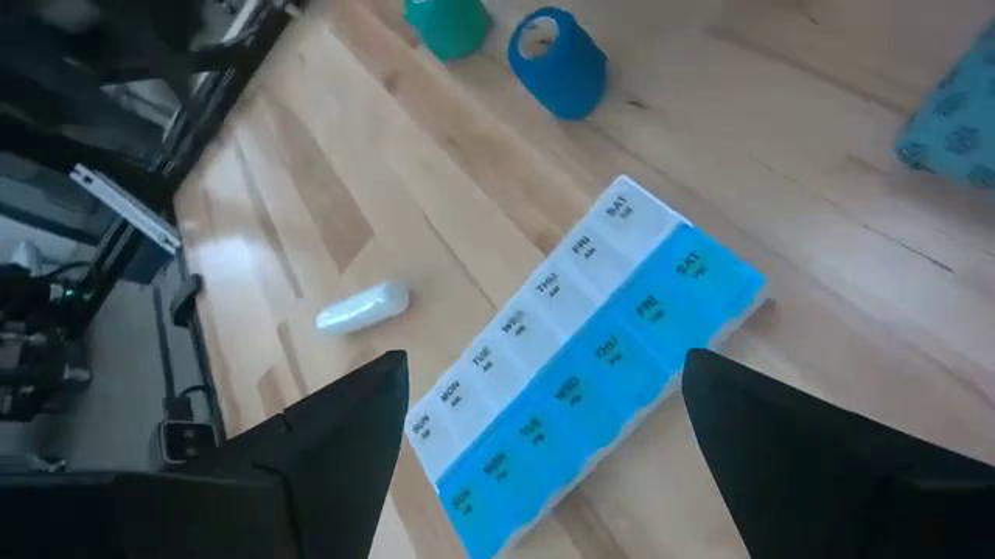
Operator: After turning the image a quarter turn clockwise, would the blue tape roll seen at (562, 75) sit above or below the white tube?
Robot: below
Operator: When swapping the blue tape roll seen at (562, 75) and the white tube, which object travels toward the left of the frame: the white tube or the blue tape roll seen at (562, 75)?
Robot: the blue tape roll
